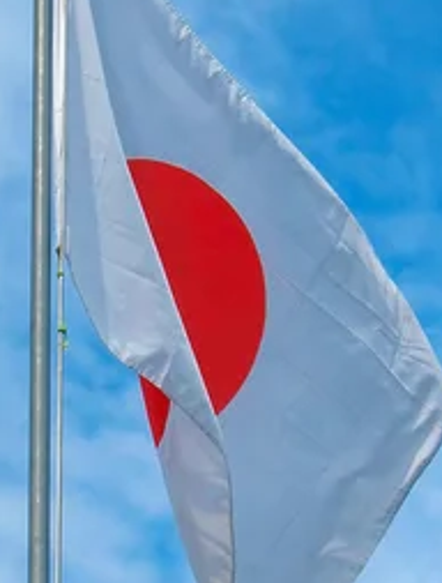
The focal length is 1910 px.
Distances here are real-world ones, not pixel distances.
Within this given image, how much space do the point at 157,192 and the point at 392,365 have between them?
2.71m

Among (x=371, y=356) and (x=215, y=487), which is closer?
(x=215, y=487)

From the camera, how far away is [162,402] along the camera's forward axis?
562 inches

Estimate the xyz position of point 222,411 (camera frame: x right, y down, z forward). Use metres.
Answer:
(0.01, 0.95, 15.16)

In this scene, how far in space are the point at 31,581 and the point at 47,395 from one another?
1.32 meters

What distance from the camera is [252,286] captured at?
1568cm

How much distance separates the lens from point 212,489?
13461mm

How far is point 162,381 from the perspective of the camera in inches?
510

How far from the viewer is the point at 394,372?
16.3 metres

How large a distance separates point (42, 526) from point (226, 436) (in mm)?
3491

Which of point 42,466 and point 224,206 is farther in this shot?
point 224,206

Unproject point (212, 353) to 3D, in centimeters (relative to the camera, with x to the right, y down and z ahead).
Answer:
(-6, 50, 1532)

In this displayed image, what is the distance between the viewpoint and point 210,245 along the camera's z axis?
15504mm

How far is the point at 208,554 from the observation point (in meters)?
13.5

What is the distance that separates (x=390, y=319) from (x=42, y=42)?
4310 millimetres

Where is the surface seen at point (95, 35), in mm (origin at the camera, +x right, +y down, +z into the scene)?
(-966, -1966, 14744)

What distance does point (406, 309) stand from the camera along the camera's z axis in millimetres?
16613

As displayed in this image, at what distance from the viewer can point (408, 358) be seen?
53.9 ft

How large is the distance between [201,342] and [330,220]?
5.84 feet

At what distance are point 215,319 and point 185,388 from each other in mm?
2494
